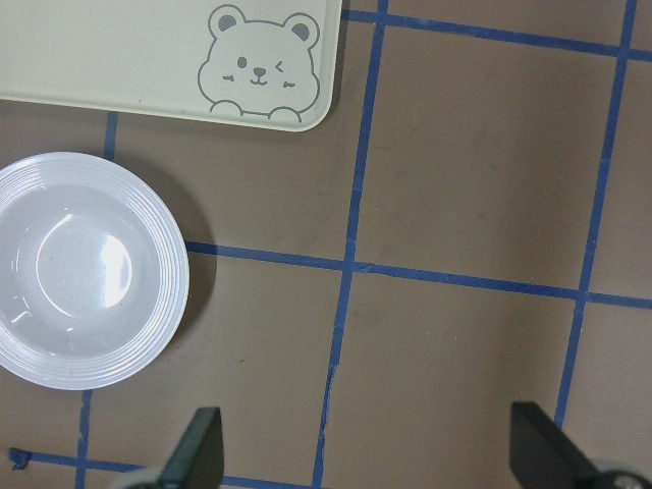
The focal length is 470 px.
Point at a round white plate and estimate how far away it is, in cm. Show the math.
Location: (94, 257)
Endpoints: (94, 157), (94, 387)
Size in the image = 387 - 157 = 230 px
Physical size: about 21.7 cm
Distance = focal length * physical size / size in the image = 470 * 21.7 / 230 = 44.3 cm
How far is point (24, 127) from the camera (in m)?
0.457
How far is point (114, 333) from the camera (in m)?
0.462
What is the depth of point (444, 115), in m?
0.457
